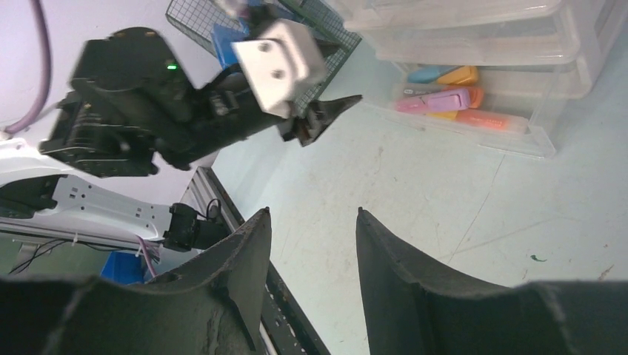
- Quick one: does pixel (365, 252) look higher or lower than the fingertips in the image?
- lower
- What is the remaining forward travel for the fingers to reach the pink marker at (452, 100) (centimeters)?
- around 20.9 cm
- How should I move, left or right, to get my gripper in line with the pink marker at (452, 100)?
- right
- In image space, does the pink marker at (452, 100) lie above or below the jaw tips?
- above
